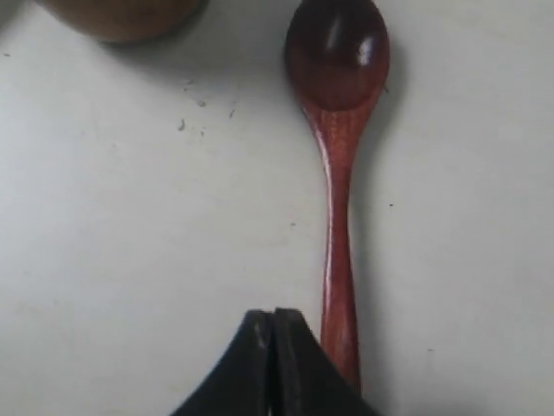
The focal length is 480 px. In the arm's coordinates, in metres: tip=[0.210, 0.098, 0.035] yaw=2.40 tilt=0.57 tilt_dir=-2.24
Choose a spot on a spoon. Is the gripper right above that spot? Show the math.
Spoon: at (338, 39)
Spot straight below the gripper: (278, 337)
Offset right in the image ~ 0.021 m
Offset up in the image ~ 0.112 m
Image right, in the arm's axes = (cos(yaw), sin(yaw)) = (cos(2.40), sin(2.40)) = (-0.737, 0.675)
Image up, in the arm's axes = (-sin(yaw), cos(yaw)) = (-0.675, -0.737)
Move = offset right * image right + offset up * image up = 0.021 * (-0.737, 0.675) + 0.112 * (-0.675, -0.737) = (-0.091, -0.068) m
Goal = tip + move = (0.210, 0.098) + (-0.091, -0.068) = (0.119, 0.030) m
Distance to move = sqrt((-0.091)**2 + (-0.068)**2) = 0.114 m
Lined up (within 0.02 m)? 0.114 >= 0.02, so no
